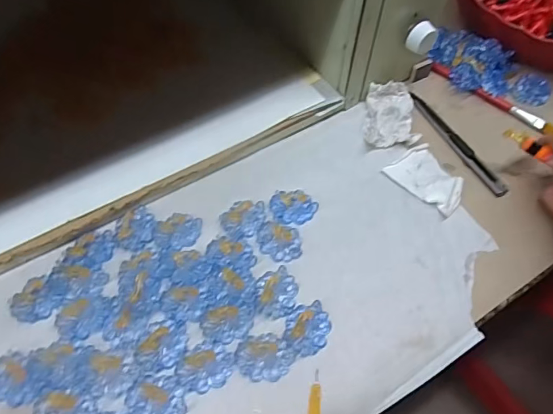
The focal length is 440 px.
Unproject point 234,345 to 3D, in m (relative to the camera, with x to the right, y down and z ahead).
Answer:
(-0.029, 0.094, 0.300)

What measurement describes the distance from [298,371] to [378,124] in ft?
0.76

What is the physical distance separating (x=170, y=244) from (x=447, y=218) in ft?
0.73

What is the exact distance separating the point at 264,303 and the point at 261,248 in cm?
4.7

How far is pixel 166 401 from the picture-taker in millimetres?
279

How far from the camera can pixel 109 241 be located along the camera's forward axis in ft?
1.12

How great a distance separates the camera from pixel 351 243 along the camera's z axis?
34.9 cm

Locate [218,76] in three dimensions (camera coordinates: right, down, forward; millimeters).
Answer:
(-61, -136, 462)

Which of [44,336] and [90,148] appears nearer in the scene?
[44,336]

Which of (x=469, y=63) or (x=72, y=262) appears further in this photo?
(x=469, y=63)

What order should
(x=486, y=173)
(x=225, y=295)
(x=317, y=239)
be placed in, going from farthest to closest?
(x=486, y=173), (x=317, y=239), (x=225, y=295)

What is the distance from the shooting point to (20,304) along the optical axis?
0.31 m

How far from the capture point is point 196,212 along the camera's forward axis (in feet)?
1.17

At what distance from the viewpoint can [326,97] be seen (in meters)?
0.41

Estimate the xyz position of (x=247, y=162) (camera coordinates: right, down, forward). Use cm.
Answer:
(-2.5, -3.9, 38.5)

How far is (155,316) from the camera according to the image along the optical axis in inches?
12.14

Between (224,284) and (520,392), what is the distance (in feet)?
2.79

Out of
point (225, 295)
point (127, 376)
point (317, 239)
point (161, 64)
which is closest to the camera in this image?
point (127, 376)

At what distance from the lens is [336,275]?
33.4cm

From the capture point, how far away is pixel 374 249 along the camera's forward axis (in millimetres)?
346

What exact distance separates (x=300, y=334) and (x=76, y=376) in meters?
0.15

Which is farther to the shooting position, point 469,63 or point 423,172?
point 469,63
